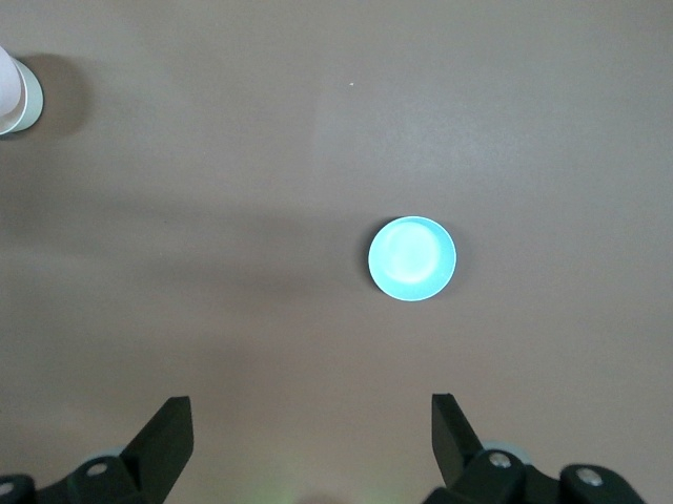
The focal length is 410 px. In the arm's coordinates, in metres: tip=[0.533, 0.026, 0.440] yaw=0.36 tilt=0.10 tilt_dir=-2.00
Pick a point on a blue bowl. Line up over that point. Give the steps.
Blue bowl: pixel (412, 251)
Going straight down, the gripper lands at: (349, 239)
Offset right in the image ≈ 0.092 m
Offset up in the image ≈ -0.016 m
Image right, in the arm's axes = (cos(yaw), sin(yaw)) = (cos(0.36), sin(0.36)) = (0.936, 0.352)
Image up, in the arm's axes = (-sin(yaw), cos(yaw)) = (-0.352, 0.936)
Move = offset right × image right + offset up × image up = 0.092 × (0.936, 0.352) + (-0.016) × (-0.352, 0.936) = (0.092, 0.017) m
Target = tip + move = (0.533, 0.026) + (0.092, 0.017) = (0.625, 0.043) m
Length of the move = √(0.092² + 0.017²) = 0.094 m
Already lined up (within 0.02 m)? 0.094 ≥ 0.02, so no
